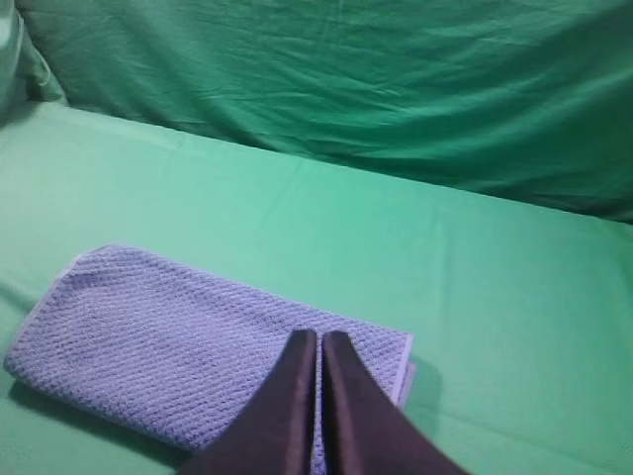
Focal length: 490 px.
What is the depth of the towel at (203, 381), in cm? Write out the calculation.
Actual size ~ 18.5 cm
Endpoints: (183, 447), (235, 282)
Size in pixels = sqrt((235 - 183)**2 + (447 - 282)**2) = 173 px
Distance from the camera = focal length * actual size / size in pixels = 490 * 18.5 / 173 = 52.4 cm
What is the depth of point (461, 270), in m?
0.615
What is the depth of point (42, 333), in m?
0.523
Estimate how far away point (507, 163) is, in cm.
71.0
